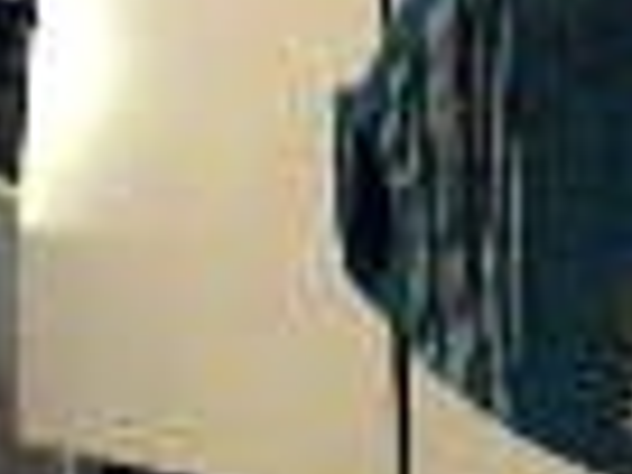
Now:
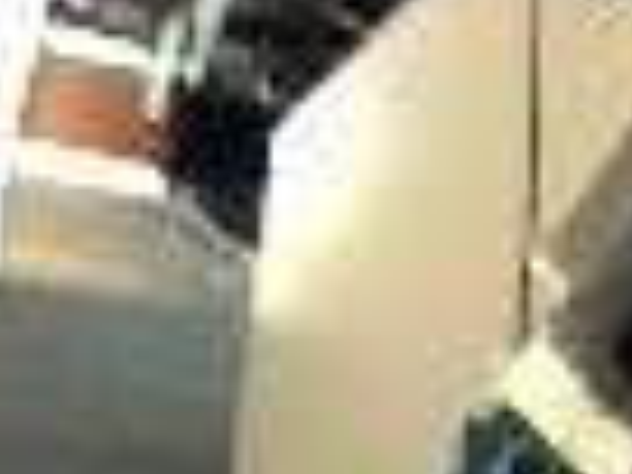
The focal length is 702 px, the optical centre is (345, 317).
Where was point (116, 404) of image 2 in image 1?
out of view
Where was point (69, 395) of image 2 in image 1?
out of view
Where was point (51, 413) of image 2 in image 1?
out of view
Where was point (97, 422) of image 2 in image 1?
out of view
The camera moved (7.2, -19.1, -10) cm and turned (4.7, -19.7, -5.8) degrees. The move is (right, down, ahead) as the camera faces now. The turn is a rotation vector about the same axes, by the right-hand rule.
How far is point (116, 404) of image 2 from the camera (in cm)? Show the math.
In image 1: out of view, so can't triangulate
Estimated depth ~ 226.8 cm
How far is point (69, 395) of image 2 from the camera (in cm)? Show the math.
In image 1: out of view, so can't triangulate
Estimated depth ~ 221.5 cm
